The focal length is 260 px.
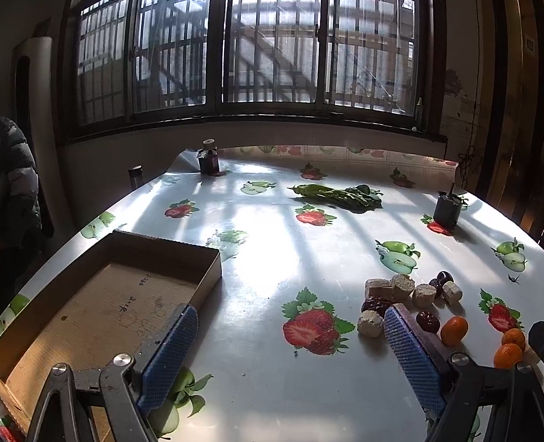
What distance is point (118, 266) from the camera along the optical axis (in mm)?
324

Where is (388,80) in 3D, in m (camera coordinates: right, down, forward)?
(0.651, -0.828, 1.201)

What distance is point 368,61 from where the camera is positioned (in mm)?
1167

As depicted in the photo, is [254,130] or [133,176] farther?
[254,130]

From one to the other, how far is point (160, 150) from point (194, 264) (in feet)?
4.32

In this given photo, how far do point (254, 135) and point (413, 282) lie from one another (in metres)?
1.21

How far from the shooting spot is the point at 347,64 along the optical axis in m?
1.20

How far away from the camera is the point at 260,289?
0.30 metres

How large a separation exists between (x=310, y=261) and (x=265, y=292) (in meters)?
0.09

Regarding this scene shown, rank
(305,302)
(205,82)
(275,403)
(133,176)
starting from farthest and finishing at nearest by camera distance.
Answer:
(205,82) → (133,176) → (305,302) → (275,403)

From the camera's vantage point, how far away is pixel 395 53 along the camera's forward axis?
1.11 metres

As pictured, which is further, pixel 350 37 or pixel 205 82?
pixel 205 82

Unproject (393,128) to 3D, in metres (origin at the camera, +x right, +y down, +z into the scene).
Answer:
(0.658, -0.522, 1.220)

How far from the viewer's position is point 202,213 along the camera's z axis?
18.92 inches

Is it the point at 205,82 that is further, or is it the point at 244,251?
the point at 205,82

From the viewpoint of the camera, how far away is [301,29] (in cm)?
114.7

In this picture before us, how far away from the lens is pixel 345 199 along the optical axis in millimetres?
506

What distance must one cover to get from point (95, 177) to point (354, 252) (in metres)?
1.85

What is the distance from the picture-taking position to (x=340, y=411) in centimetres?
15.8

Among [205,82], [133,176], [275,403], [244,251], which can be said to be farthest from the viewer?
[205,82]

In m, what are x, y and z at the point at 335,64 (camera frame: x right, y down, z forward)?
(0.338, -0.890, 1.208)

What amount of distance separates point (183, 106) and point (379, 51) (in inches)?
47.68

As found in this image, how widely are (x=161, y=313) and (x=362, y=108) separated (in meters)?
1.43
